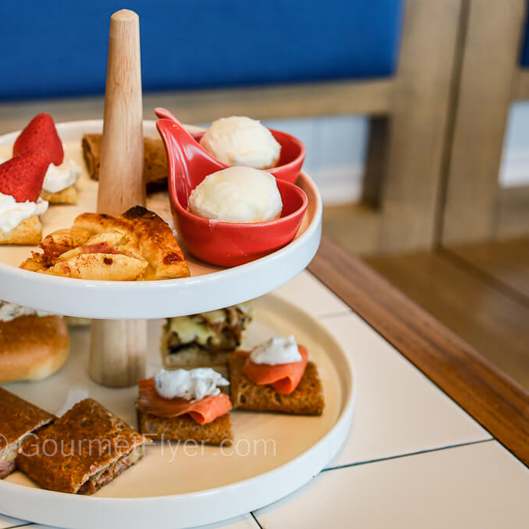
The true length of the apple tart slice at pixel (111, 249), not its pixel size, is 8.1 centimeters.
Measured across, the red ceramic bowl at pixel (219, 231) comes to 5.8 centimeters.
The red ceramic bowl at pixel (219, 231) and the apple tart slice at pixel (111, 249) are 5.5 centimeters apart.
